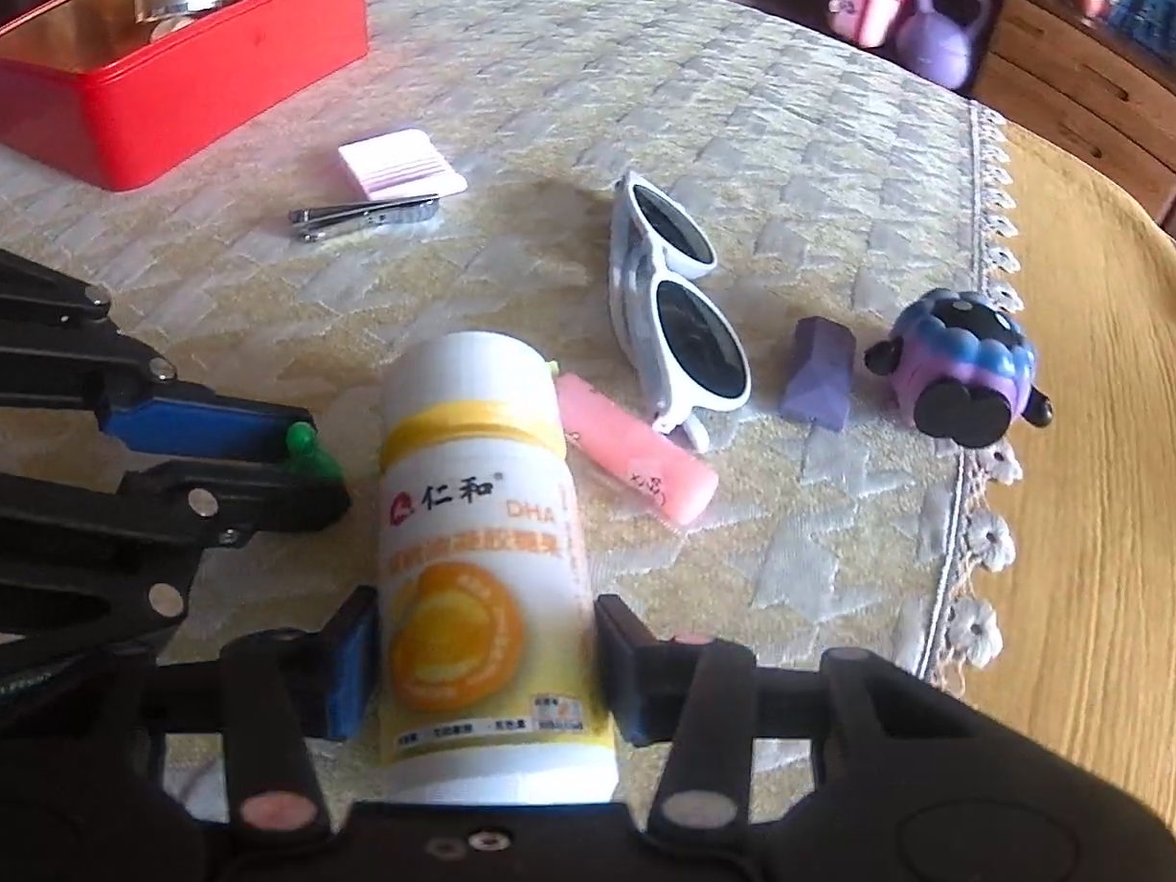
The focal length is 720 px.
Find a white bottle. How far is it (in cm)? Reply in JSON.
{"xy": [493, 713], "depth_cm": 10.3}
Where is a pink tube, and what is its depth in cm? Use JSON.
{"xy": [642, 458], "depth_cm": 18.1}
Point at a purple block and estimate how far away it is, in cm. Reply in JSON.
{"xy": [818, 394], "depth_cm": 19.9}
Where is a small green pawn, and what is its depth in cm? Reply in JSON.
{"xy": [306, 458], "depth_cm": 17.0}
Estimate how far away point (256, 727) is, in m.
0.070
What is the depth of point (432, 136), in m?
0.300
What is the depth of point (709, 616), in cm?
16.9
